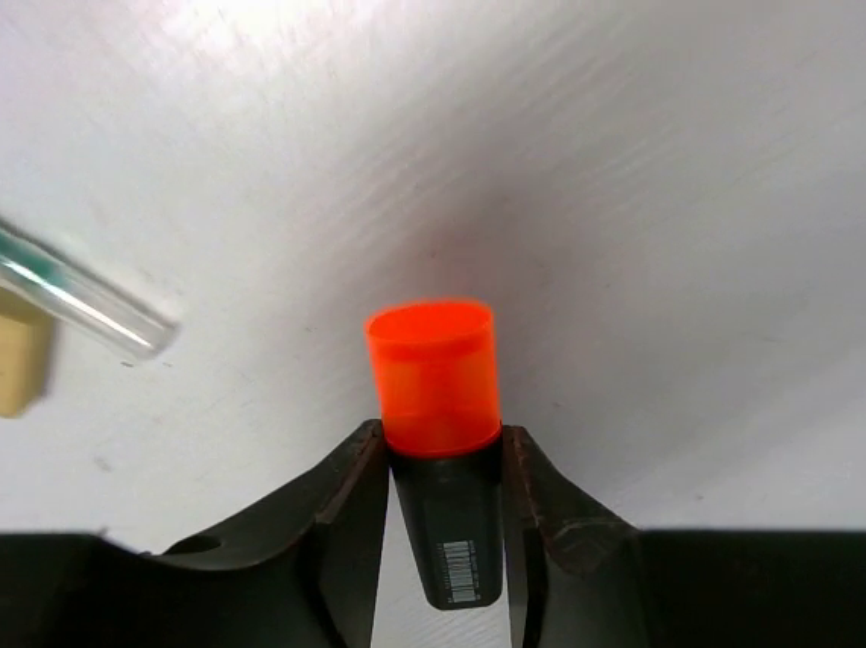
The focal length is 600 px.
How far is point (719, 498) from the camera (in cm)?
21.3
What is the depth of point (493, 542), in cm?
16.3
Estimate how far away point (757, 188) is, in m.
0.16
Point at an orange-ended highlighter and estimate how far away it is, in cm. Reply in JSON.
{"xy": [433, 348], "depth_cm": 12.4}
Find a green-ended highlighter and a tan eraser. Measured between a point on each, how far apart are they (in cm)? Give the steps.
Green-ended highlighter: pixel (58, 284), depth ≈ 15.4 cm
Tan eraser: pixel (20, 325), depth ≈ 15.1 cm
Difference across the image ≈ 1.3 cm
Depth difference = 15.4 − 15.1 = 0.3 cm
Total distance = √(difference across the image² + depth difference²) = √(1.3² + 0.3²) = 1.3 cm
